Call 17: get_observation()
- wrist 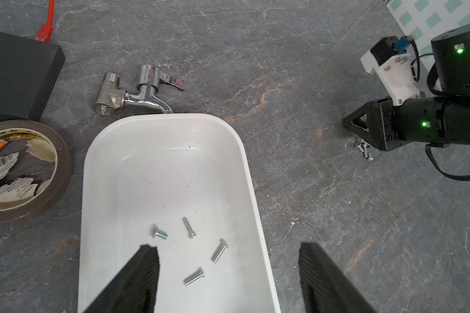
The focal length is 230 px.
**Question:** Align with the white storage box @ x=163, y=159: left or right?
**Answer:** left

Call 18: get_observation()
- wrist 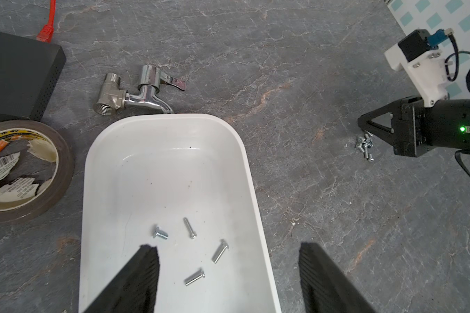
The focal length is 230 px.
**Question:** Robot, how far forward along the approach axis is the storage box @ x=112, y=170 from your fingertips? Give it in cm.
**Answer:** 15.7

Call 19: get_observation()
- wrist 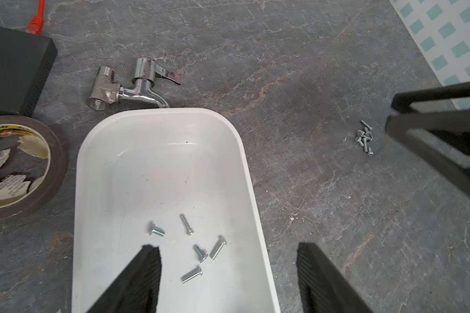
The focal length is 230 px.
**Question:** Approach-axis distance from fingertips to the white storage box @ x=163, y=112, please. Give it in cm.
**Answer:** 16.9

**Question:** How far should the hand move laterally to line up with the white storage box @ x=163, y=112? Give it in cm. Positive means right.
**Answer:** -6.7

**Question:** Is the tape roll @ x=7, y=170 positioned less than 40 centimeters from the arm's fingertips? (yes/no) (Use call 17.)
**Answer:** Yes.

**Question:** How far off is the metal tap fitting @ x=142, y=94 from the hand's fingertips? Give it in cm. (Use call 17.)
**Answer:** 25.8

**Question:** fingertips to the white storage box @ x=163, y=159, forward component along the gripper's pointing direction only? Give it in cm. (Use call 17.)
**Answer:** 18.7

